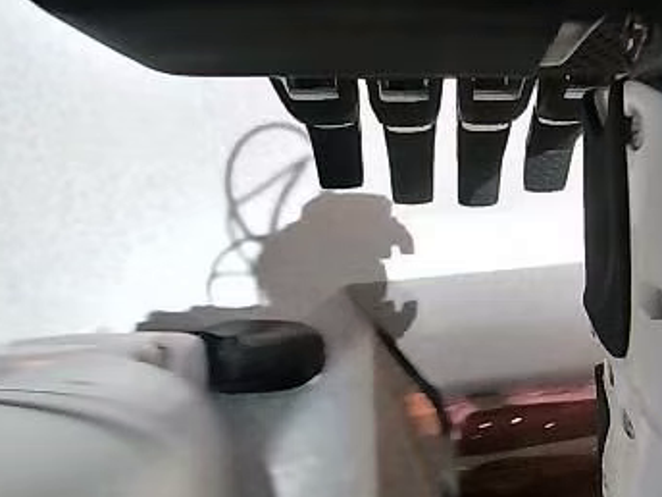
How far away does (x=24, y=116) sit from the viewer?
605 mm

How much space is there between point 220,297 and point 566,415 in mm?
409

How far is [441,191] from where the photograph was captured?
0.612m

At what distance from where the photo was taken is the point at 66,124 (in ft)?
1.986

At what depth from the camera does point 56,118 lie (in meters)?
0.605

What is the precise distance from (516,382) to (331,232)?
1.217ft

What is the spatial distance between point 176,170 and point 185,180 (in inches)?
0.47

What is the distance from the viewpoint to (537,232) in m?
0.613

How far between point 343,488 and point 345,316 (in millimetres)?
158

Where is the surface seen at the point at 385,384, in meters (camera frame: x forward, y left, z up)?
(0.598, -0.054, -0.130)

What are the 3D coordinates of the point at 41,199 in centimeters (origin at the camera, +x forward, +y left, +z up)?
(59.9, 24.5, 4.3)

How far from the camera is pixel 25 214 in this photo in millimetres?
598

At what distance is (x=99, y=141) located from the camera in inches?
23.82

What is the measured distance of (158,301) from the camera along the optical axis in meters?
0.596

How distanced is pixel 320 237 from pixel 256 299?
0.081m

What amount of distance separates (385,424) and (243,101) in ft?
1.098

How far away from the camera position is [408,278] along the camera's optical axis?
605 mm

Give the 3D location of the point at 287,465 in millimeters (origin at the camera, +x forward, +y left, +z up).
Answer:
(589, 36, -198)
